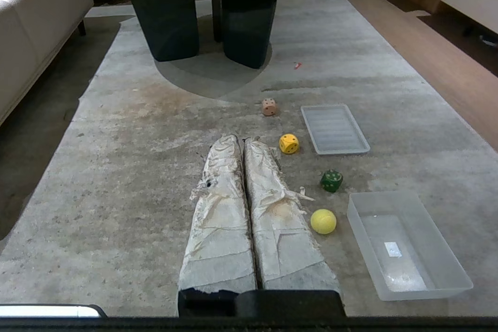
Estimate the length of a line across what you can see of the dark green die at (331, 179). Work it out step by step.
Physical size ~ 6.5 cm
Opposite edges: (326, 190), (336, 170)
Apparent size = sqrt((336 - 326)**2 + (190 - 170)**2) = 22 px
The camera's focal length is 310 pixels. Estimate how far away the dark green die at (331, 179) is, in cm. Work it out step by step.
Depth = focal length * physical size / apparent size = 310 * 6.5 / 22 = 91.6 cm
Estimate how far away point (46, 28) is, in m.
1.28
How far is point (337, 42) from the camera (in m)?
1.59
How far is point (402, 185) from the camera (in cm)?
90.6
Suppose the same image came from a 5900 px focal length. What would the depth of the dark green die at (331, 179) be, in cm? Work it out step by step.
Depth = focal length * physical size / apparent size = 5900 * 6.5 / 22 = 1743.2 cm
